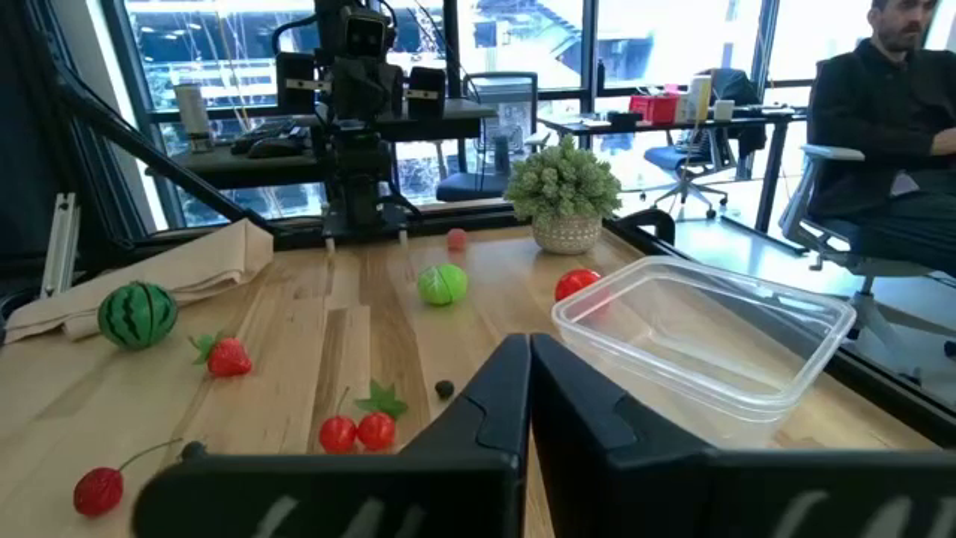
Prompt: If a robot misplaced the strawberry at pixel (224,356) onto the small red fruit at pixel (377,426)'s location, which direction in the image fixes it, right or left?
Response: left

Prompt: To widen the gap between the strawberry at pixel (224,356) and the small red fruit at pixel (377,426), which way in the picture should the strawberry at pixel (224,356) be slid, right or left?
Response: left

